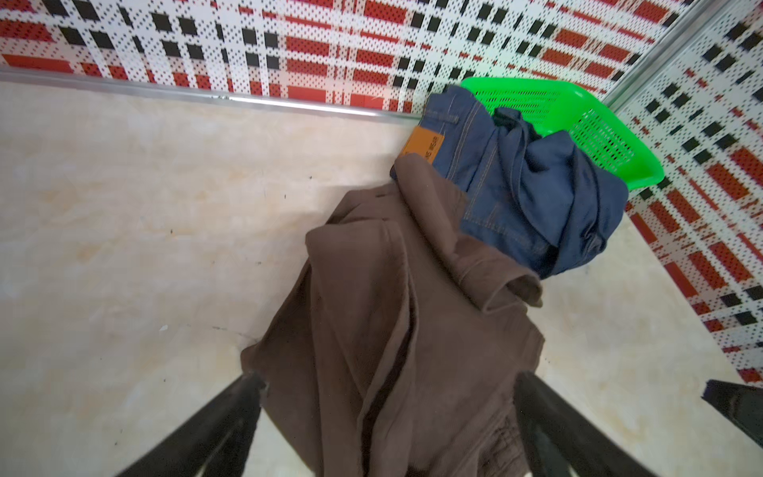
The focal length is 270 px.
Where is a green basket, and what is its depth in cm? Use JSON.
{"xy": [554, 105], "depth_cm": 60.5}
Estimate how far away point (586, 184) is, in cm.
34.4
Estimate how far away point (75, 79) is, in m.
0.387
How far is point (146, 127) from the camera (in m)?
0.357
